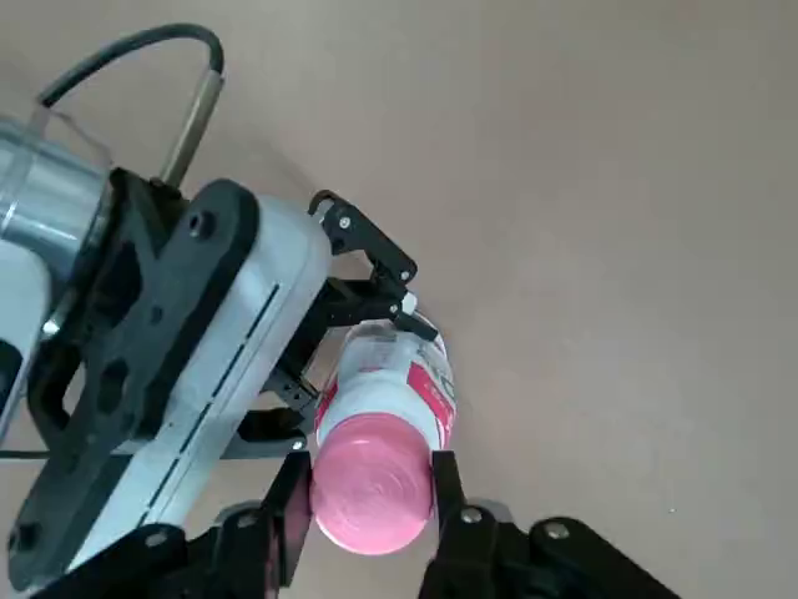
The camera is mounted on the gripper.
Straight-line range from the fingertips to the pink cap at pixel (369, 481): 0.5 in.
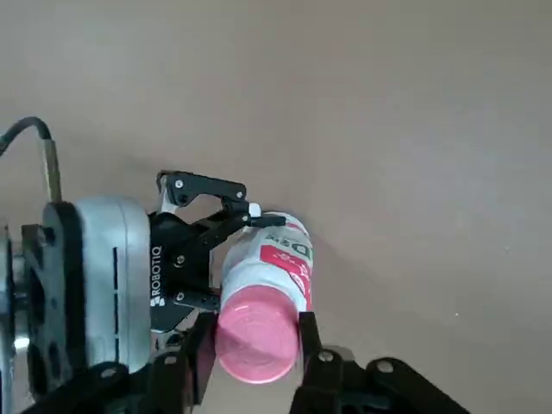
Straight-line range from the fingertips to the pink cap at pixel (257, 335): 0.4 in.
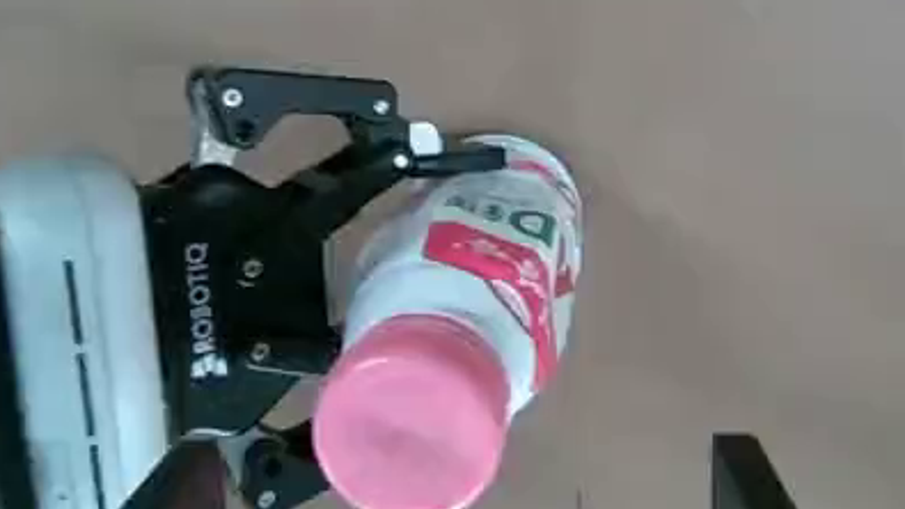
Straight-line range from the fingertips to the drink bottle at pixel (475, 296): 2.1 in.
